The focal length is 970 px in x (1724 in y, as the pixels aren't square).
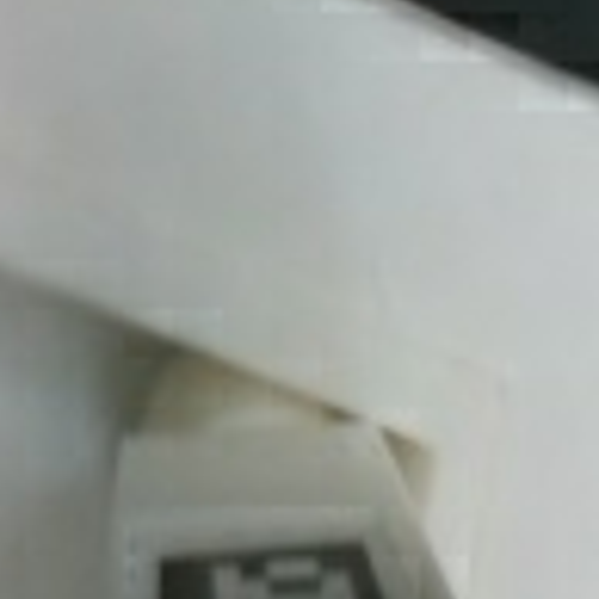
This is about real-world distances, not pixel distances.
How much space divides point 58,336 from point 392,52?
5.7 centimetres

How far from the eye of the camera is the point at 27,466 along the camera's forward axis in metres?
0.142

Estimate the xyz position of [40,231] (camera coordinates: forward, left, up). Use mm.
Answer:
(111, 30, 4)

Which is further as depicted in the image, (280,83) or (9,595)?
(9,595)

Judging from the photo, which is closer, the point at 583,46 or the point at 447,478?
the point at 447,478

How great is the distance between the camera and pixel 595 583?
0.123m

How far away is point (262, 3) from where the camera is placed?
0.359ft

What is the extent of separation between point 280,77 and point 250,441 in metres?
0.025

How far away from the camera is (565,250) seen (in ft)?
0.384

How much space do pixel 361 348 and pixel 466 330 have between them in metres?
0.012

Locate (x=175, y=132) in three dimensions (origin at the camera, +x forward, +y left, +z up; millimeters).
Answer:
(110, 14, 11)

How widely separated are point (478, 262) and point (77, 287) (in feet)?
0.154

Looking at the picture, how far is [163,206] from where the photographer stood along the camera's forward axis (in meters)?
0.111

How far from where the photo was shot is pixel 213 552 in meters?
0.087

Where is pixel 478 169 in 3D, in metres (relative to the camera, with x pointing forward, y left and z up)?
(0.115, -0.021, 0.008)

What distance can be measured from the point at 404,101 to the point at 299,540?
0.037m

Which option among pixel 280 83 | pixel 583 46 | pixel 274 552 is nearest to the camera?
pixel 274 552

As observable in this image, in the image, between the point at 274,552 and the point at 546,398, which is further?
the point at 546,398

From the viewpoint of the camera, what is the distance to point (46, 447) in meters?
0.142

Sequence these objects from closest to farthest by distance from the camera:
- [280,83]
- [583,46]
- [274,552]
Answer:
[274,552]
[280,83]
[583,46]

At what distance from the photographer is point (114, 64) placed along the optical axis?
10.9cm

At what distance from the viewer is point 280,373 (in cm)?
11.6
